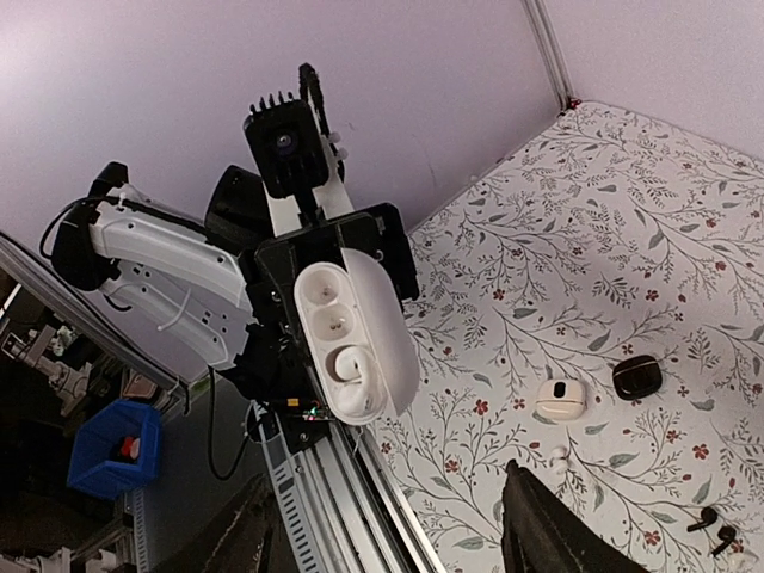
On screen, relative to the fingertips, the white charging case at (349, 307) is higher.
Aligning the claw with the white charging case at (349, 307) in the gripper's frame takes 14 millimetres left and 12 millimetres up.
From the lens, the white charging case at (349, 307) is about 158 millimetres away.
